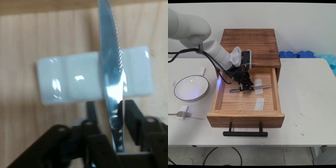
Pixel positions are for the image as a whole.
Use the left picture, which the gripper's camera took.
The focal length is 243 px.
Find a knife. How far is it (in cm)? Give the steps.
Location: (110, 62)
Endpoints: (100, 72), (123, 69)
Size in pixels = sqrt((123 - 100)^2 + (72 - 69)^2) = 23 px
Physical size: about 1.8 cm
Depth = focal length * physical size / size in pixels = 243 * 1.8 / 23 = 19.0 cm
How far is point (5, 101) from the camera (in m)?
0.240
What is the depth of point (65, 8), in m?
0.239
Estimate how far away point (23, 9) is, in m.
0.239
